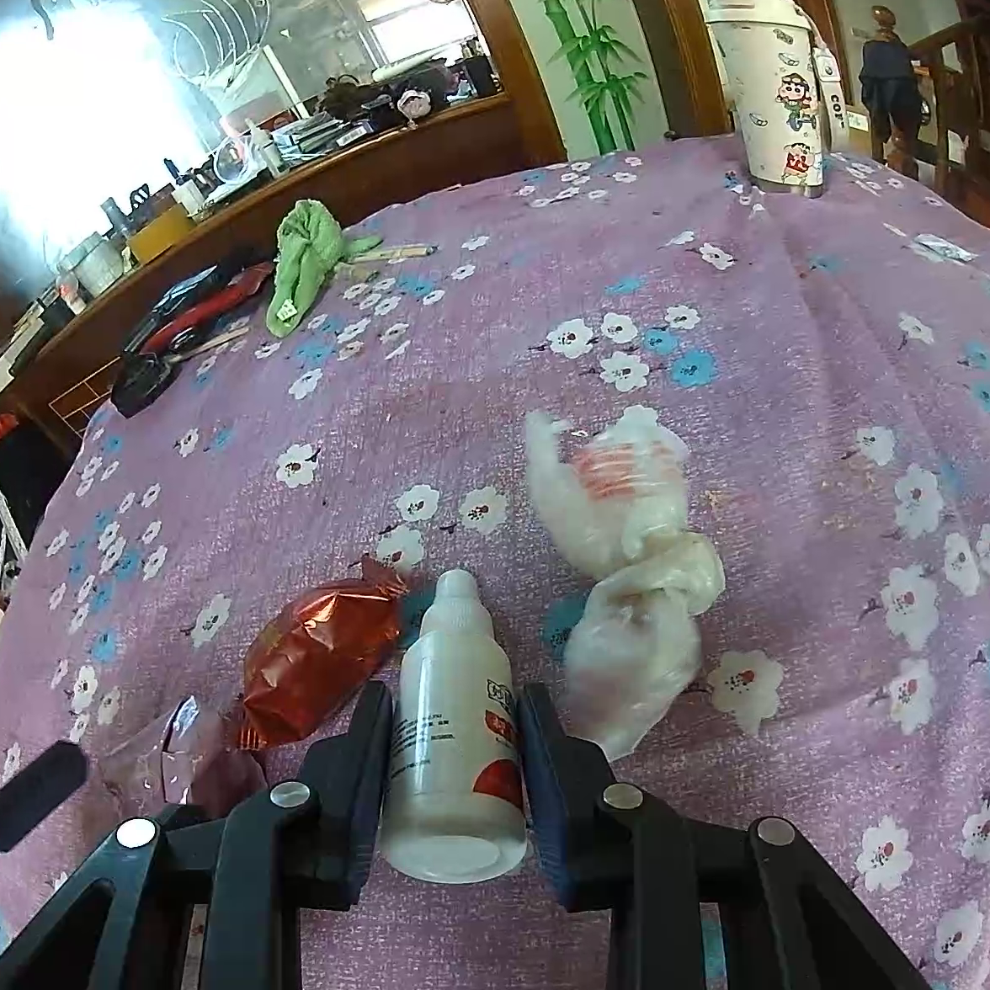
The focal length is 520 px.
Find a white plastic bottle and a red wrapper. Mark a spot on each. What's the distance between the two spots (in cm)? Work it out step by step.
White plastic bottle: at (456, 796), depth ≈ 9.0 cm
Red wrapper: at (325, 644), depth ≈ 14.9 cm
Offset in the image plane ≈ 4.3 cm
Depth offset = 14.9 − 9.0 = 5.9 cm
Straight-line distance = √(offset in the image plane² + depth offset²) = √(4.3² + 5.9²) = 7.3 cm
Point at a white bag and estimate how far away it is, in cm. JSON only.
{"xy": [615, 508], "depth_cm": 13.0}
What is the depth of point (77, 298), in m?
0.671
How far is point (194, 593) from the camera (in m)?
0.228
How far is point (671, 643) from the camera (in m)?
0.116
